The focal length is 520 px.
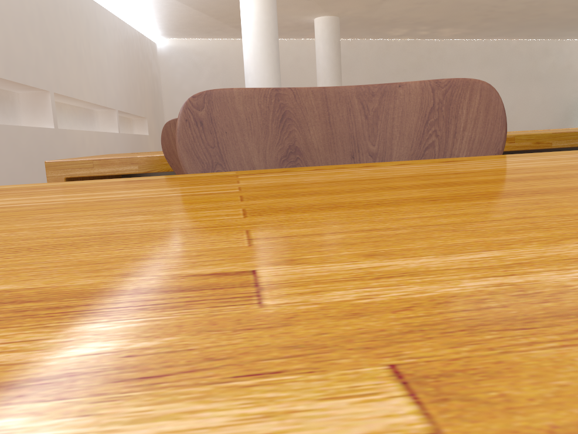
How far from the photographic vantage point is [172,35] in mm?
9732

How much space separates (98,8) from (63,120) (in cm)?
148

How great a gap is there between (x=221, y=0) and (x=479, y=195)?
7.98 meters

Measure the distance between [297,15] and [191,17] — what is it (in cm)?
170

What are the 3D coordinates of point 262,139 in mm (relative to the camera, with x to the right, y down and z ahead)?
(-30, -89, 601)

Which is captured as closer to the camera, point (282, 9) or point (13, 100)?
point (13, 100)

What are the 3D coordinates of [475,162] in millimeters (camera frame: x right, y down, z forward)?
(140, -41, 389)

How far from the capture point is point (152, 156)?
1.44m

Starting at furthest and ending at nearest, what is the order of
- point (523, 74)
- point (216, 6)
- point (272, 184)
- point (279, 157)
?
point (523, 74), point (216, 6), point (279, 157), point (272, 184)

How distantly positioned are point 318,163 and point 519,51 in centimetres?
1175

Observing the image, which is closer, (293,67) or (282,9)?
(282,9)

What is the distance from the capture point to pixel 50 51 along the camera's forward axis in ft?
12.4

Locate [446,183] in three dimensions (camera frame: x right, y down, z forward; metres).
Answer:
(0.08, -0.02, 0.25)

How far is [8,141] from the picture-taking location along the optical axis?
2967 millimetres

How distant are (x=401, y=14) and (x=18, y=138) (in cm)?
725

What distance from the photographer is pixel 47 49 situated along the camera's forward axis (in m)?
3.73

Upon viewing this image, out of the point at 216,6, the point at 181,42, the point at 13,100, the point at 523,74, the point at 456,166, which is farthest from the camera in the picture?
the point at 523,74

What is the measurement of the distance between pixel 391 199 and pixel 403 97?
45 cm

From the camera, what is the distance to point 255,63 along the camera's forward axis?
19.7 feet

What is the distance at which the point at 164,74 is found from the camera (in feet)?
33.1

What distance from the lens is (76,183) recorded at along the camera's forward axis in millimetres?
408

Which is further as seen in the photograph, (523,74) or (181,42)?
(523,74)

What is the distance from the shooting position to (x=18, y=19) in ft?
10.6
